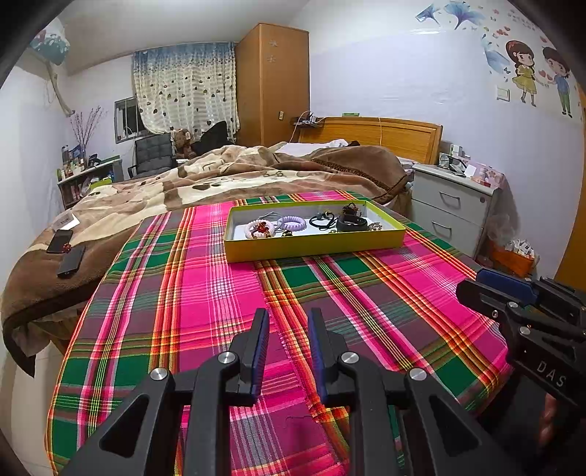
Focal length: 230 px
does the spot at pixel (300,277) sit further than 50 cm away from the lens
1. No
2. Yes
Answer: 1
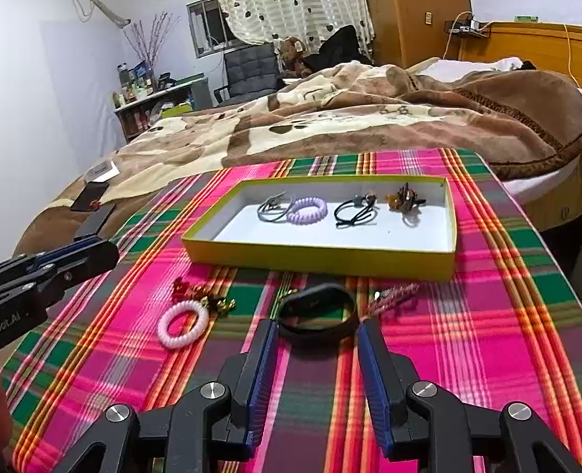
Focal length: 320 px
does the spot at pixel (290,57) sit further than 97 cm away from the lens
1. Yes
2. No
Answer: 1
